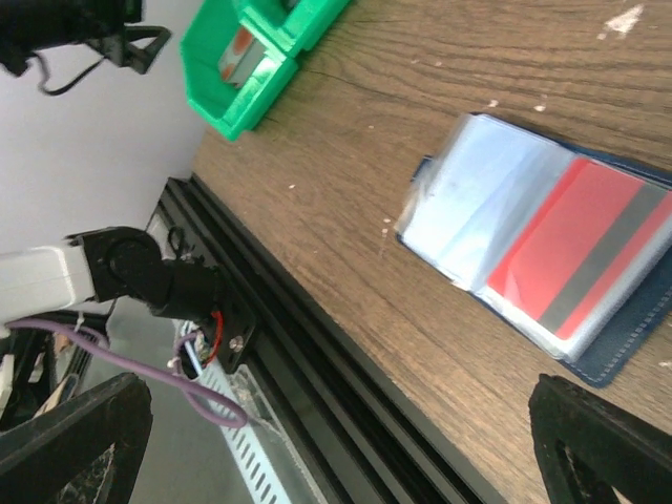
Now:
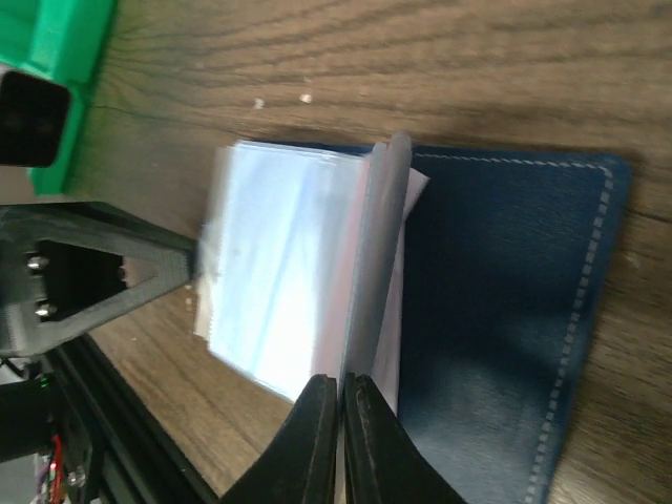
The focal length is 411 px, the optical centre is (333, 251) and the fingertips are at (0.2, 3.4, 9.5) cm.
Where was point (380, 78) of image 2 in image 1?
[610, 108]
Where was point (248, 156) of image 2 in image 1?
[486, 126]
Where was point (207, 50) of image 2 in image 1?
[449, 55]
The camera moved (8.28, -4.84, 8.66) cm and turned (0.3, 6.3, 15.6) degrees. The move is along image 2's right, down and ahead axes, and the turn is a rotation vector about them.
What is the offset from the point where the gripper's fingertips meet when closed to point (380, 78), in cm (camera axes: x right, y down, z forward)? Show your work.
Match in image 1: (610, 108)
Lens distortion: small
With the camera's turn undone = (610, 108) rotated by (-0.3, -6.3, -15.6) degrees = (504, 60)
Disparity in x = 504 − 380 = 124 px
Pixels from centre = 504 − 333 = 171 px
Depth = (focal length × move right − pixels from centre × move ahead) ÷ disparity = (411 × 8.28 − 171 × 8.66) ÷ 124 = (3403.08 − 1480.86) ÷ 124 = 1922.22 ÷ 124 = 15.5 cm
Right of the camera = (x − centre x) × depth ÷ focal length = (380 − 333) × 15.5 ÷ 411 = 1.8 cm
Down from the camera = (y − centre y) × depth ÷ focal length = (78 − 251) × 15.5 ÷ 411 = -6.5 cm
From the fingertips = (right, down, depth) − fingertips = (1.8, -6.5, 15.5) − (0.2, 3.4, 9.5) = (1.6, -9.9, 6.0) cm
Would closing now pinch that exact spot? no
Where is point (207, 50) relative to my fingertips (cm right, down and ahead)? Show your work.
Match in image 1: (449, 55)
Lens distortion: small
With the camera's turn undone = (449, 55) rotated by (-0.3, -6.3, -15.6) degrees = (347, 44)
Disparity in x = 347 − 207 = 140 px
Pixels from centre = 347 − 333 = 14 px
Depth = (focal length × move right − pixels from centre × move ahead) ÷ disparity = (411 × 8.28 − 14 × 8.66) ÷ 140 = (3403.08 − 121.24) ÷ 140 = 3281.84 ÷ 140 = 23.4 cm
Right of the camera ≈ -7.3 cm
Down from the camera ≈ -11.6 cm
From the fingertips = (right, down, depth) − fingertips = (-7.3, -11.6, 23.4) − (0.2, 3.4, 9.5) = (-7.5, -15.0, 13.9) cm
Would closing now pinch that exact spot? no
